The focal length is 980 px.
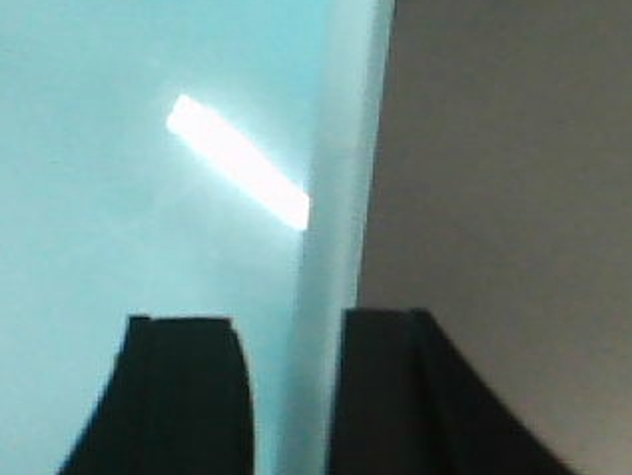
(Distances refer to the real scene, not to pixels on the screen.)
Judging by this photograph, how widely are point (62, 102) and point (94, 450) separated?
0.435ft

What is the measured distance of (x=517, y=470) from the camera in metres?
0.085

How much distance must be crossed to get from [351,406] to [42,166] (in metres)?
0.126

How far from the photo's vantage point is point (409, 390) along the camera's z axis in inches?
3.98

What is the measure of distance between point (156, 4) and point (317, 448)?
0.417 feet

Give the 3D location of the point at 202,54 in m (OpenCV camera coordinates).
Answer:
(-0.024, -0.039, 0.207)

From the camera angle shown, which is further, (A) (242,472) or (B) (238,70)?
(B) (238,70)

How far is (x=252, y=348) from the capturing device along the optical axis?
19.9cm

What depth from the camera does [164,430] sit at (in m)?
0.091

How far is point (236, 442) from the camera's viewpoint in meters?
0.093

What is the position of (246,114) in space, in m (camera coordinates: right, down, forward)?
(-0.015, -0.026, 0.206)

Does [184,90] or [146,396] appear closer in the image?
[146,396]

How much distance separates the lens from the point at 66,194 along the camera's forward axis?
0.674ft

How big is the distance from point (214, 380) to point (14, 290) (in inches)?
4.60

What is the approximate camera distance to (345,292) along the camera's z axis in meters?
0.128

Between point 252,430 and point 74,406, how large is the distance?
104 millimetres

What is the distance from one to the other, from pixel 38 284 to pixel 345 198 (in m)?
0.104

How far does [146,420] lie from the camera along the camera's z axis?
0.093 meters

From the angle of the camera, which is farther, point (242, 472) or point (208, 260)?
point (208, 260)

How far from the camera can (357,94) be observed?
0.118 meters

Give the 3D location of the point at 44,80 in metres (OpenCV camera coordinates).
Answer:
(-0.058, -0.033, 0.206)
